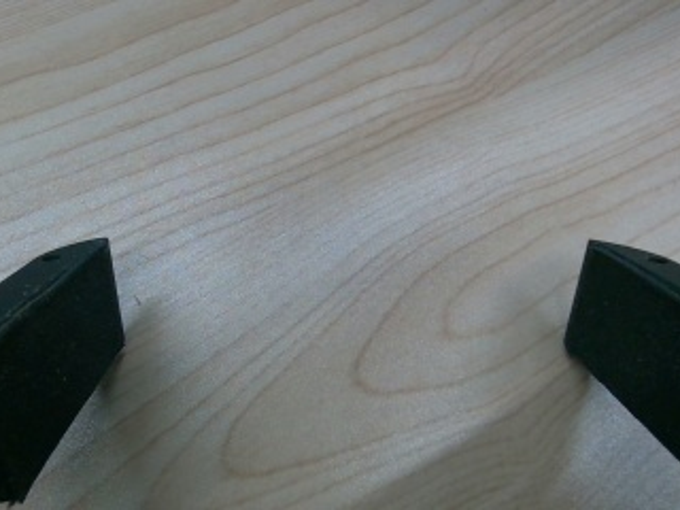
1. Is pixel x=158, y=296 further away from the camera than pixel x=103, y=268?
Yep
2. how much behind pixel x=613, y=341 is pixel x=564, y=54
[cm] Just the number.
5.6
3. What is the direct line distance between pixel x=564, y=54 and pixel x=158, y=296? [cm] Just the number.
12.7
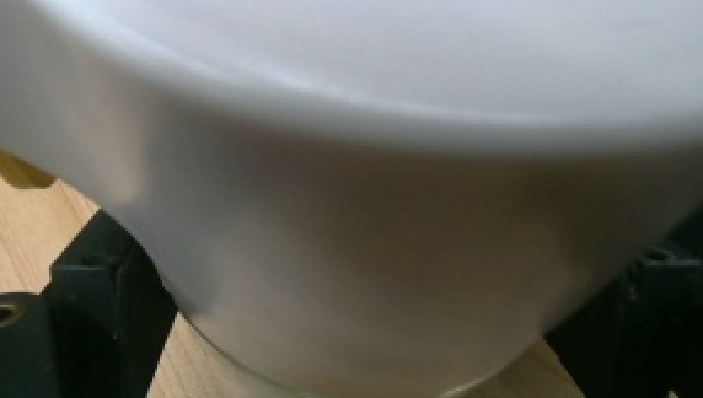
4. Is pixel x=202, y=391 further away from the camera than pixel x=40, y=335?
Yep
5. What is the direct line distance between pixel x=202, y=391 and pixel x=662, y=313? [cm] Just the number.
12.2
